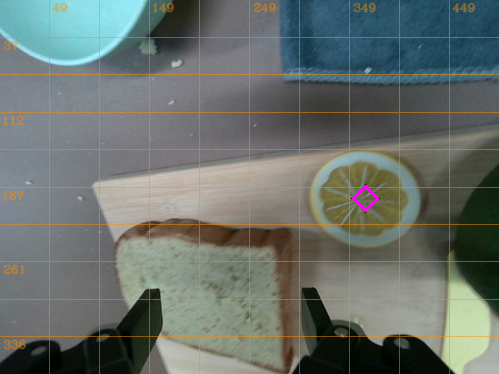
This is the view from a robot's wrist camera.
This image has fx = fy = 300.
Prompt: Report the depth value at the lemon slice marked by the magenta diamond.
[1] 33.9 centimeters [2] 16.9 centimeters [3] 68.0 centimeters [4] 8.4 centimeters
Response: 2

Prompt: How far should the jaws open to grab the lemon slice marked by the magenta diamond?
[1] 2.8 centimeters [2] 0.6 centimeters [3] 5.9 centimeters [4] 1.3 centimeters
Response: 3

